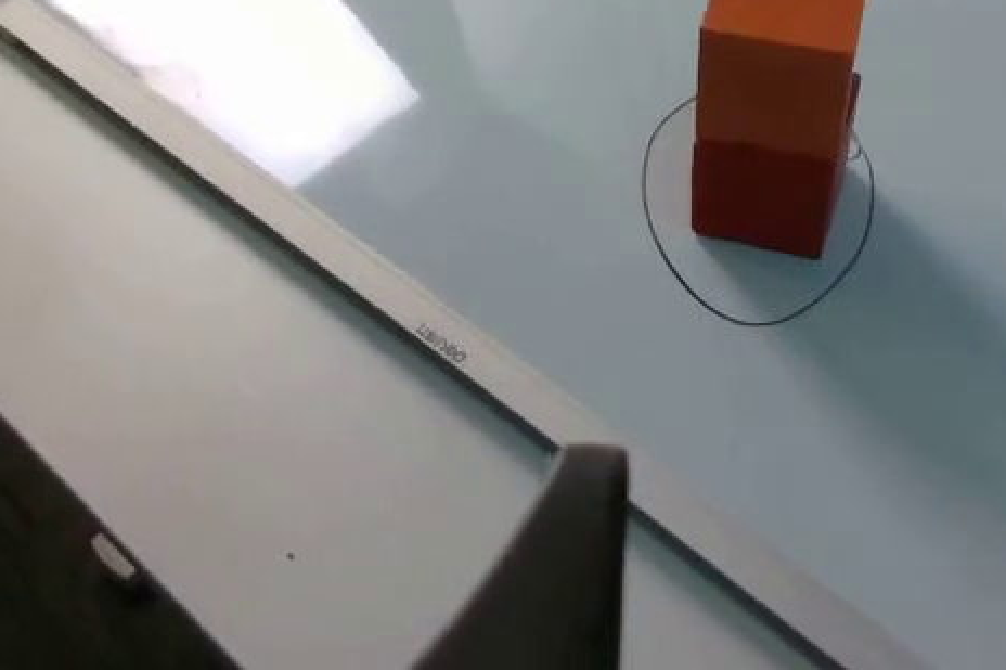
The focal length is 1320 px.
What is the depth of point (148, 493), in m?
0.420
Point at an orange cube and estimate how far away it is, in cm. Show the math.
Pixel: (783, 44)
Opposite edges: (701, 36), (854, 58)
Size in the image = √((854 − 701)² + (58 − 36)²) = 155 px
Actual size ≈ 4.8 cm
Distance = focal length × actual size / size in the image = 1320 × 4.8 / 155 = 40.9 cm
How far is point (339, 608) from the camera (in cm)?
39.5
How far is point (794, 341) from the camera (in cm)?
45.5
